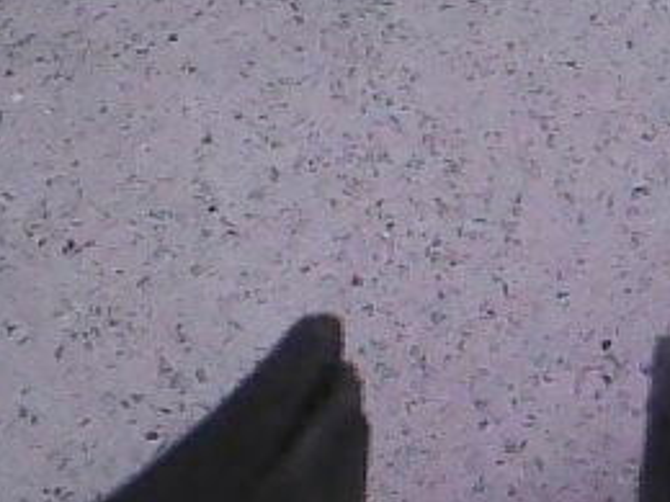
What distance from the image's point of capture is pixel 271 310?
29.9 centimetres

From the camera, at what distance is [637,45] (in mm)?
319

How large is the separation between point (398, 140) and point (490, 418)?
0.075m

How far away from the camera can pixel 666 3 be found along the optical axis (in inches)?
12.77

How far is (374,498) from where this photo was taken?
278 mm

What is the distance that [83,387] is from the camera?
0.296 meters

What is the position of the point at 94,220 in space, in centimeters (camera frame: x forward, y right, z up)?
(31.4, -5.6, 0.8)

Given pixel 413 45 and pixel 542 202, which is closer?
pixel 542 202

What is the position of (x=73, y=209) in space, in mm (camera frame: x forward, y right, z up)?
(316, -61, 10)

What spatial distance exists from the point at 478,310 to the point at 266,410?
197 millimetres

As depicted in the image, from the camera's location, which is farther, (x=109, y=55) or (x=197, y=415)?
(x=109, y=55)

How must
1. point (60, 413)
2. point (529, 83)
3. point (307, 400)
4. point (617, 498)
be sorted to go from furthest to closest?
1. point (529, 83)
2. point (60, 413)
3. point (617, 498)
4. point (307, 400)

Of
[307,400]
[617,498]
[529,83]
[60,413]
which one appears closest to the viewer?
[307,400]

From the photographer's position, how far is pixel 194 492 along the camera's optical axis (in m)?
0.089

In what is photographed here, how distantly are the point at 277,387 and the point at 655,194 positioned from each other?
214 millimetres

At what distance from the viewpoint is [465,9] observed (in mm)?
330

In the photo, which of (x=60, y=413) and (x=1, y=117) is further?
(x=1, y=117)

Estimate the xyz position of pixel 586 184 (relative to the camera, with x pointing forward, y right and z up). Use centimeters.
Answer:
(30.4, 6.1, 1.6)

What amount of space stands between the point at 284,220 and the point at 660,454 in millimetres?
199

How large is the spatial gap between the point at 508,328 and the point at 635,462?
4.1cm

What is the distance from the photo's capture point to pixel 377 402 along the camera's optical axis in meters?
0.287

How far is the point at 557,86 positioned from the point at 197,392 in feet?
0.377

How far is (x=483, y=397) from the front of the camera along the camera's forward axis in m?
0.285
